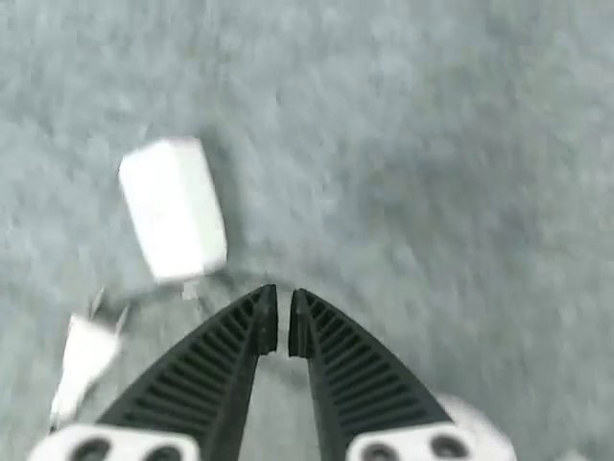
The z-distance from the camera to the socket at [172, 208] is 179 millimetres.
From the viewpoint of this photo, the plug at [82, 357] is 190 millimetres away.
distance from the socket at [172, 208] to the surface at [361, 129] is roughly 90 millimetres
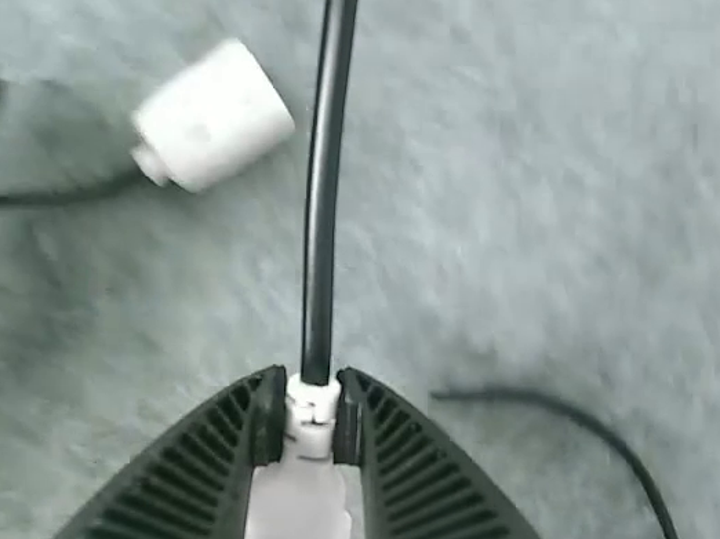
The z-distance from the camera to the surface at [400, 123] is 251 millimetres.
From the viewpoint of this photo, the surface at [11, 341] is 220 millimetres away.
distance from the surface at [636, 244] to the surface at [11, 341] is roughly 243 millimetres
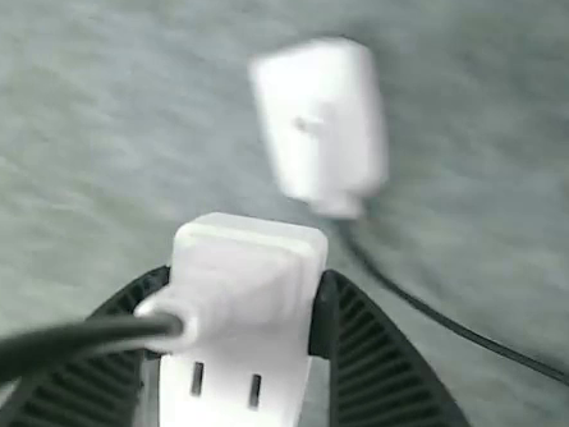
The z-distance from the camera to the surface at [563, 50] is 205 millimetres.
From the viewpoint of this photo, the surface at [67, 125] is 207 millimetres away.
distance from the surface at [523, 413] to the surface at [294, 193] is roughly 124 millimetres
